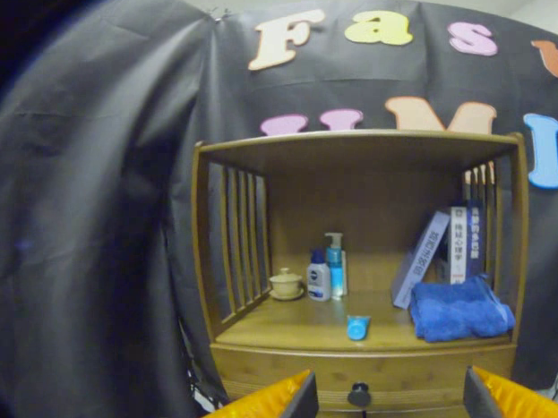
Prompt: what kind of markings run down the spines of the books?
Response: chinese characters

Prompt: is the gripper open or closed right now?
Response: open

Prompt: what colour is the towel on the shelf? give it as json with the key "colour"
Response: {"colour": "blue"}

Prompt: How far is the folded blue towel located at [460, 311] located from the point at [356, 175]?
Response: approximately 49.2 centimeters

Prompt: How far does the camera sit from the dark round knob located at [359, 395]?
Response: approximately 34.0 centimeters

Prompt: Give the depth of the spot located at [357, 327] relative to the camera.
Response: approximately 43.5 centimeters

